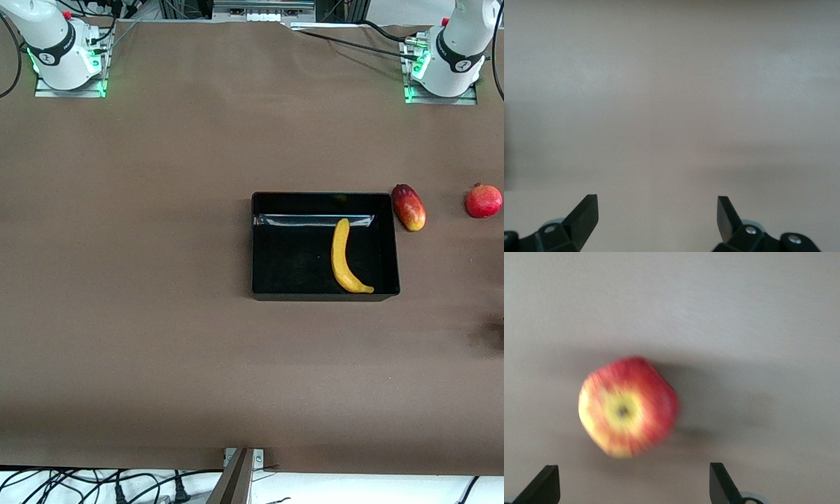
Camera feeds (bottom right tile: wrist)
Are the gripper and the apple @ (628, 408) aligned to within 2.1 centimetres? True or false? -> False
